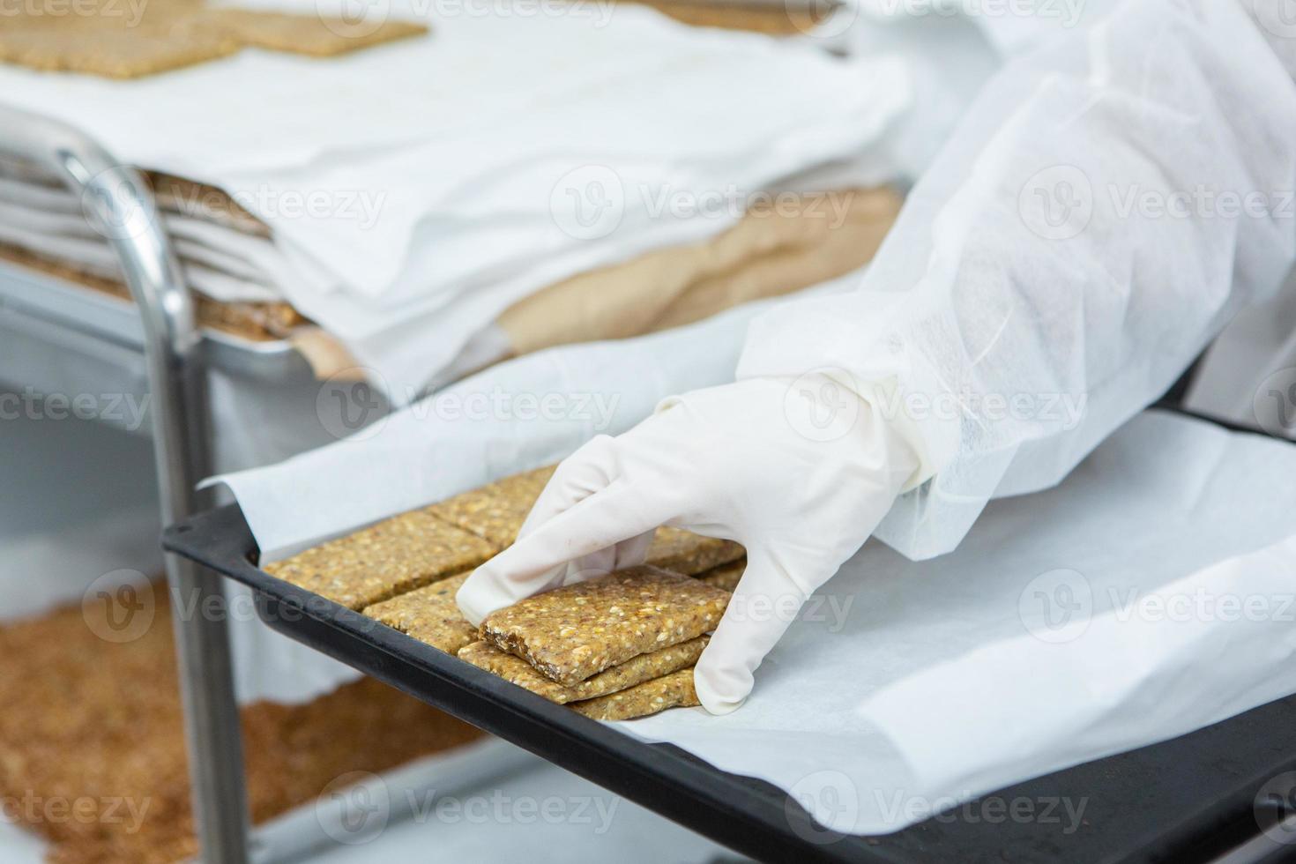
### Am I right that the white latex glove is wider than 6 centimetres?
Yes

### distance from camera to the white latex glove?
That's 74.0 centimetres.

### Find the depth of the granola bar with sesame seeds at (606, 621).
74.3 centimetres or so.

